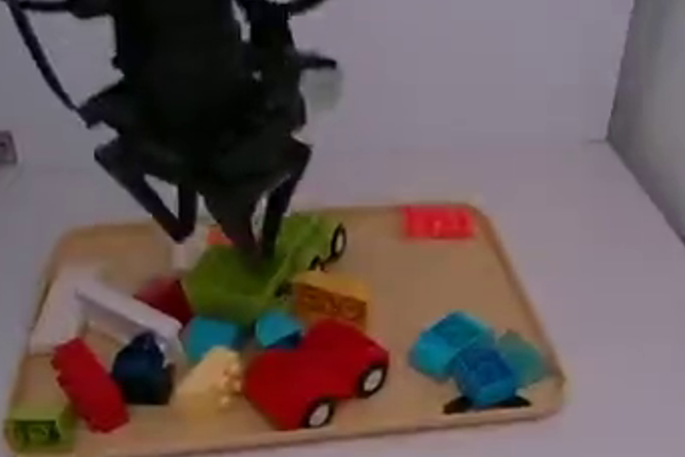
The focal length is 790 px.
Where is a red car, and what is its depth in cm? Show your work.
Position in the image: (295, 385)
Endpoints: (261, 409), (371, 339)
Size in the image = √((371 − 261)² + (409 − 339)²) = 130 px
Actual size ≈ 9.1 cm
Distance = focal length × actual size ÷ size in the image = 790 × 9.1 ÷ 130 = 55.3 cm
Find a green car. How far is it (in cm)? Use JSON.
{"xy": [229, 287], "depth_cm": 57.3}
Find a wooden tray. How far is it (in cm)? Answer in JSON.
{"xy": [419, 277], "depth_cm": 65.7}
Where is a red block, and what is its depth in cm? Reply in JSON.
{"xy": [95, 395], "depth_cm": 49.8}
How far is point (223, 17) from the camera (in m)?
0.362
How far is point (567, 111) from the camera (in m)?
0.848
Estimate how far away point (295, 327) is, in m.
0.553
